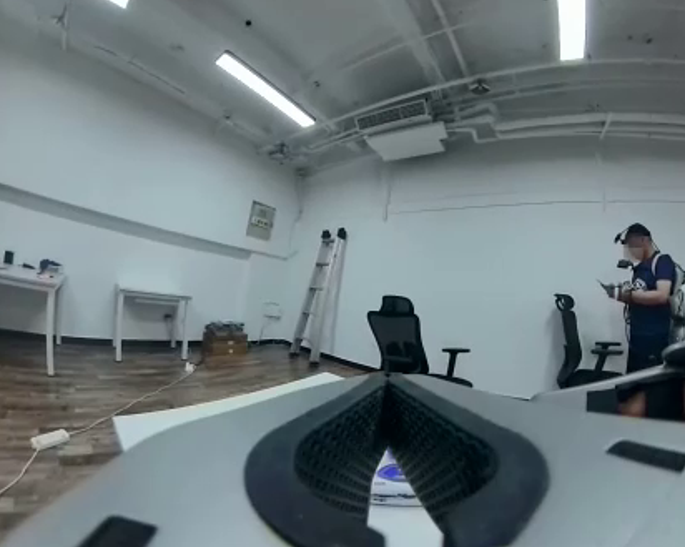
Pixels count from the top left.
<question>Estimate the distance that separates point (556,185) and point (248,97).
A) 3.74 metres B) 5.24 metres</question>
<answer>A</answer>
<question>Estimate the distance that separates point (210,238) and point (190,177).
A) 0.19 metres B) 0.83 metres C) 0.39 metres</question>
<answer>B</answer>
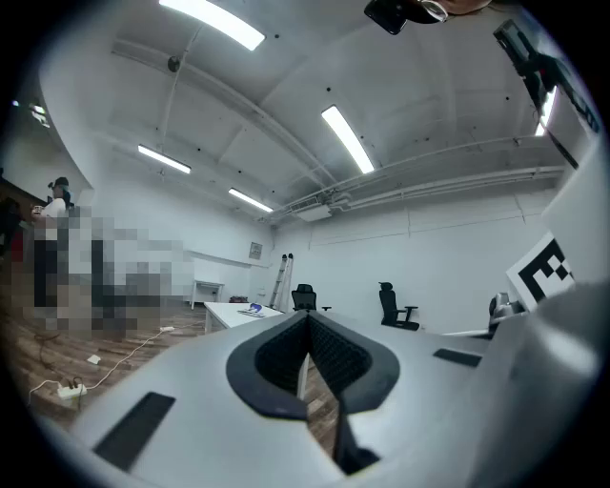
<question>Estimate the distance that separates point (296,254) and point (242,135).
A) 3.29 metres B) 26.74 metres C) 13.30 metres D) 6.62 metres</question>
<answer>A</answer>
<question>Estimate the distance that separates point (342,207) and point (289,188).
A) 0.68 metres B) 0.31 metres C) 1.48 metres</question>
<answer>C</answer>
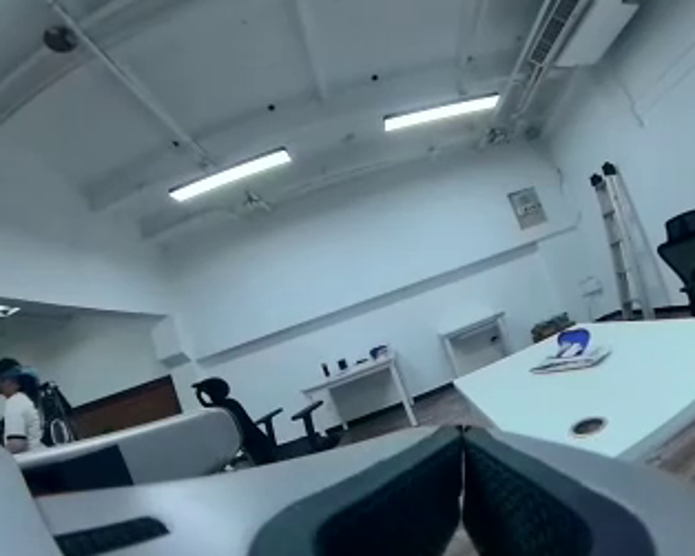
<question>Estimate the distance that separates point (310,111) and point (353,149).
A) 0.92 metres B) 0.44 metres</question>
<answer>A</answer>
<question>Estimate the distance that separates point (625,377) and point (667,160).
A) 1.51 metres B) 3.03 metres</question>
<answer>B</answer>
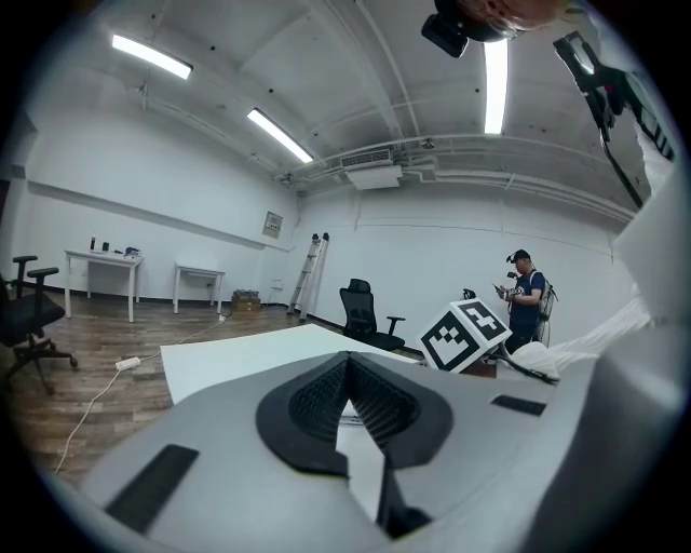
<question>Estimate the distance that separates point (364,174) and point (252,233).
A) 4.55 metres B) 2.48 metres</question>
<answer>B</answer>
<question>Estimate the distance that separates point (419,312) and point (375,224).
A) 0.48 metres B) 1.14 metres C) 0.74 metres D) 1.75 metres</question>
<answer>D</answer>
